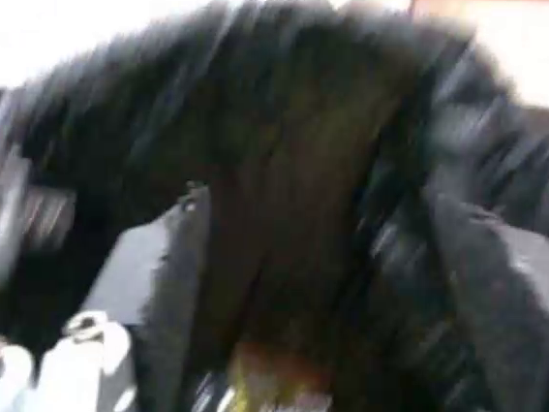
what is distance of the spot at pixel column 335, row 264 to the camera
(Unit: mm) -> About 273 mm from the camera.
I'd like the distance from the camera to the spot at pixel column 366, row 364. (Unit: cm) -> Depth: 27.2 cm.
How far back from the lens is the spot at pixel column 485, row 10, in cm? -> Somewhere near 93.1 cm.
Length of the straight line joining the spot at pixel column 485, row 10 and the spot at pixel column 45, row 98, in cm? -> Estimated: 94.7 cm.
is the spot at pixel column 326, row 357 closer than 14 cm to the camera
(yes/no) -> no
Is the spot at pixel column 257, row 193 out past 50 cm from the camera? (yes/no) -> no
